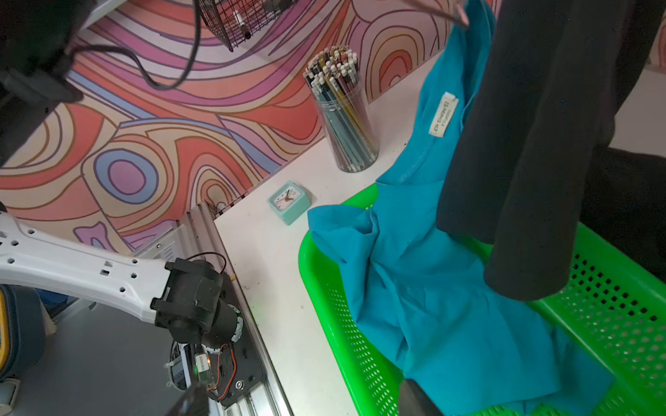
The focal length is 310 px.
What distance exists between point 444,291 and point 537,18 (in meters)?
0.266

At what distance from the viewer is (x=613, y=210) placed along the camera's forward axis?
1.113 feet

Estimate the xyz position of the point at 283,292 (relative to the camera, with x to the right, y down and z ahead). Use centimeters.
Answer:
(-8.3, 12.8, 48.6)

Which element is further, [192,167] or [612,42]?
[192,167]

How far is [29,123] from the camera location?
163 millimetres

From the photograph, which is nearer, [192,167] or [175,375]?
[175,375]

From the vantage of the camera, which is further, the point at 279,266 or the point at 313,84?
the point at 279,266

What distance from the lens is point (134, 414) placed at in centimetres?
42.9

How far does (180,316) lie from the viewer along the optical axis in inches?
13.63

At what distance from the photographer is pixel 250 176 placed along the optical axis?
71.7 cm

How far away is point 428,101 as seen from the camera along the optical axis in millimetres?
363

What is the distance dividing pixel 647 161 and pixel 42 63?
54.8 cm

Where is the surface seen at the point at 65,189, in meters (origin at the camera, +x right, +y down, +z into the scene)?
(-0.489, -0.032, 0.519)

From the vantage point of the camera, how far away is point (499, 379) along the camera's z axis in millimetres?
316

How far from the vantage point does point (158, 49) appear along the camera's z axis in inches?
19.52

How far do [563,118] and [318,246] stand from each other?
0.283 meters

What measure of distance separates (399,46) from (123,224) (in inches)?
28.26

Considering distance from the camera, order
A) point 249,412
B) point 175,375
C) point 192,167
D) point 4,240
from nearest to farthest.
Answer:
1. point 4,240
2. point 249,412
3. point 175,375
4. point 192,167

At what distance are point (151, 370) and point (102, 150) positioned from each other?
1.206ft

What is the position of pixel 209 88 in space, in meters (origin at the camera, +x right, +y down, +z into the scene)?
(-0.237, -0.209, 0.573)

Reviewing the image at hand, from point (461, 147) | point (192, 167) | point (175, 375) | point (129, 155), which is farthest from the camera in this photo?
point (192, 167)

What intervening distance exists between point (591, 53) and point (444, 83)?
23.4 centimetres

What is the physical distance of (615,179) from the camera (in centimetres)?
33.0
